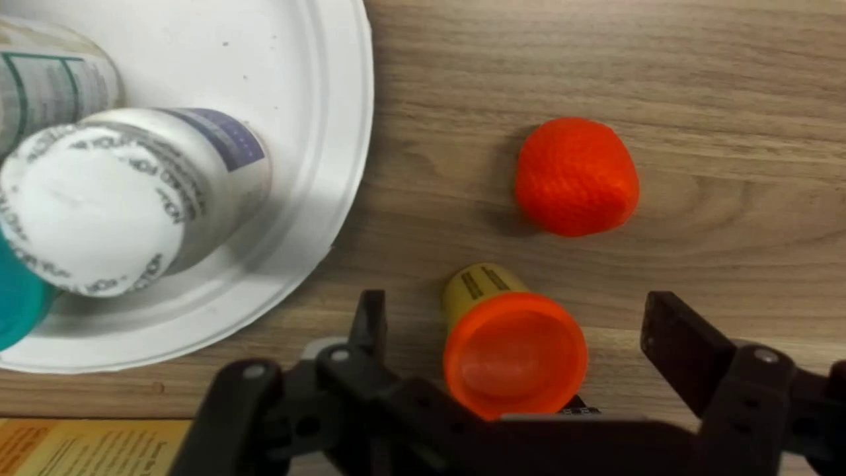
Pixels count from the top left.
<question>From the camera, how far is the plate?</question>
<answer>17.9 centimeters</answer>
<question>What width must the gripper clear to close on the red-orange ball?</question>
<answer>4.1 centimeters</answer>
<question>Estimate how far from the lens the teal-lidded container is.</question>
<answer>14.1 centimeters</answer>
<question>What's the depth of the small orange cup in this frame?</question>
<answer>17.2 centimeters</answer>
